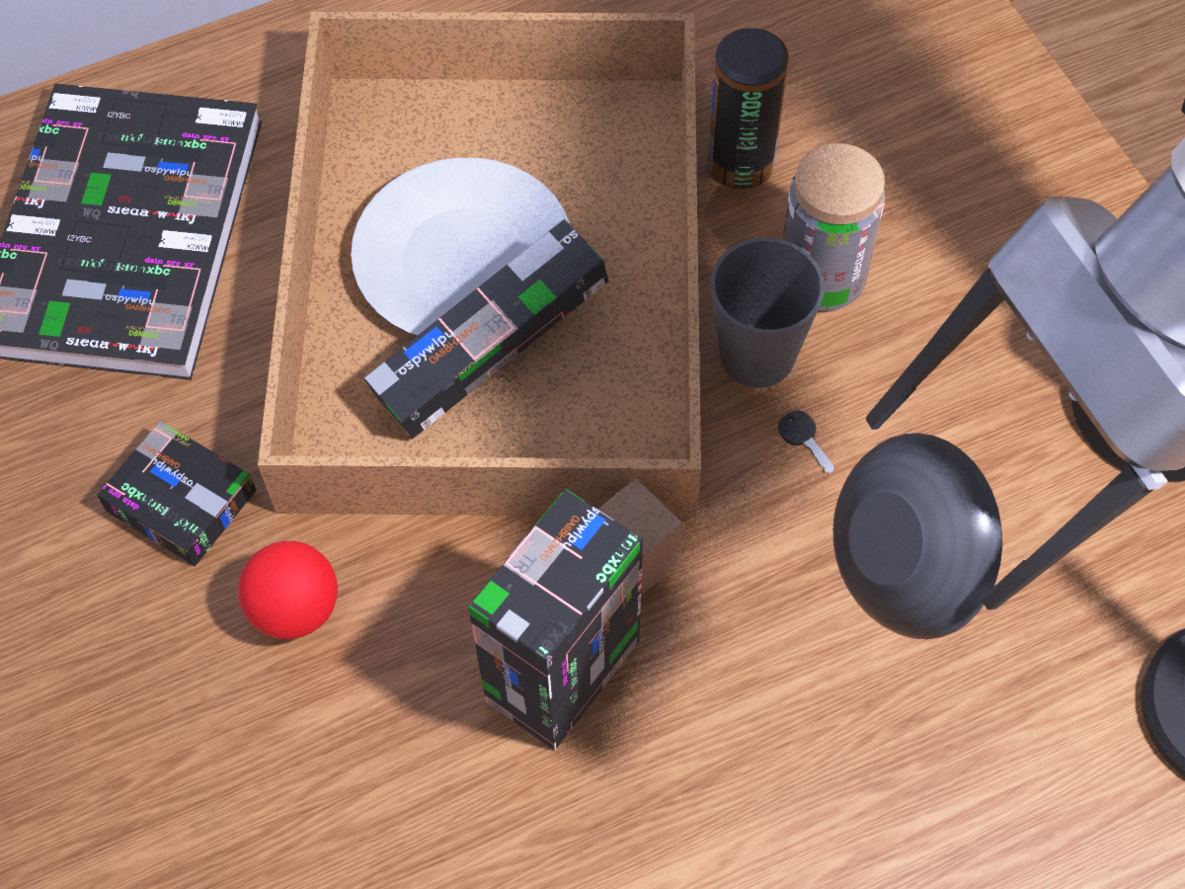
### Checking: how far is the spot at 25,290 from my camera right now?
I'd say 4.4ft.

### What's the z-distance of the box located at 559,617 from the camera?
Roughly 3.4ft from the viewpoint.

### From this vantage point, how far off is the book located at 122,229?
Around 4.5ft.

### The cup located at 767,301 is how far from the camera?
Roughly 4.3ft.

